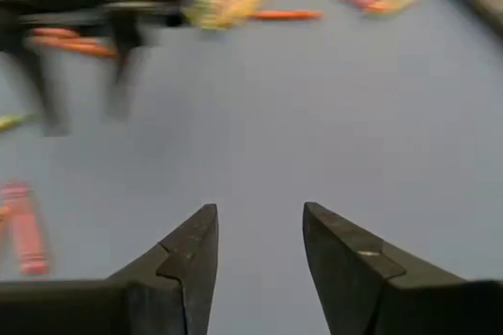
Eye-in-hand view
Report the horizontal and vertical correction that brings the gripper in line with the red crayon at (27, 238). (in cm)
Left: 17.2cm and down: 8.1cm
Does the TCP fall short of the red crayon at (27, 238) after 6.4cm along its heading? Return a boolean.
True
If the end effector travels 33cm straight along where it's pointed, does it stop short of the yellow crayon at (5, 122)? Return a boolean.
False
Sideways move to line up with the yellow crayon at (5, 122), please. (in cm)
Left: 23.4cm
